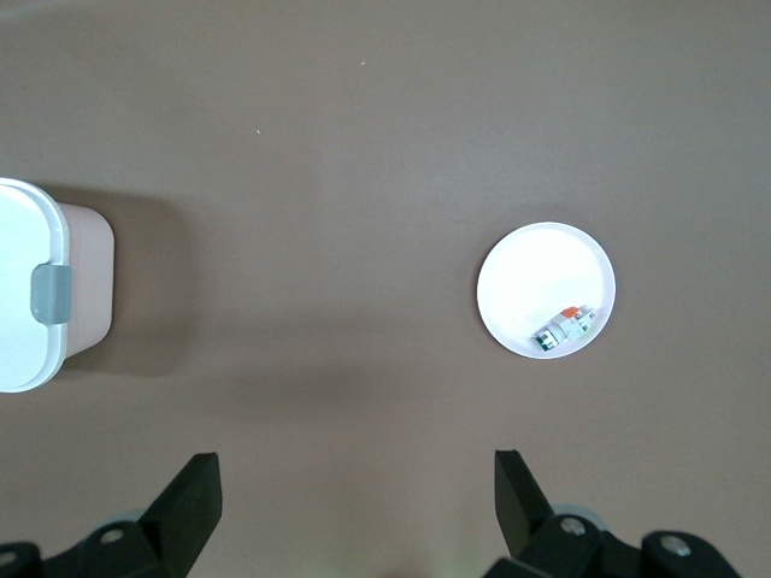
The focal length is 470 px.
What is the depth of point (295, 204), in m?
0.638
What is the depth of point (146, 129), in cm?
63.3
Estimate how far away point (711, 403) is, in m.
0.650
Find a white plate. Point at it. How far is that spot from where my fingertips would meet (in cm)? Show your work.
Where the fingertips would meet: pixel (357, 460), depth ≈ 16.4 cm
White plate: pixel (530, 284), depth ≈ 63.5 cm
Ahead = object depth - fingertip depth = 63.5 - 16.4 = 47.1 cm
Right of the fingertips ≈ 20.5 cm
Down from the fingertips ≈ -6.8 cm
Straight-line distance = √(ahead² + right² + down²) = √(47.1² + 20.5² + (-6.8)²) = 51.8 cm
